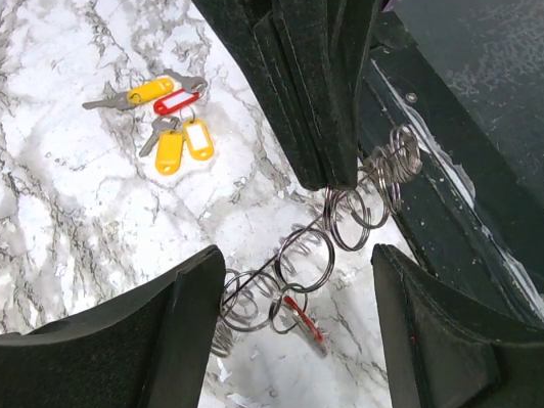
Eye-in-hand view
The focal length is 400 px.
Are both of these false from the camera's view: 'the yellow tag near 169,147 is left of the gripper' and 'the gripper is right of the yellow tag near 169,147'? no
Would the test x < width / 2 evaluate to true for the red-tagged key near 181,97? yes
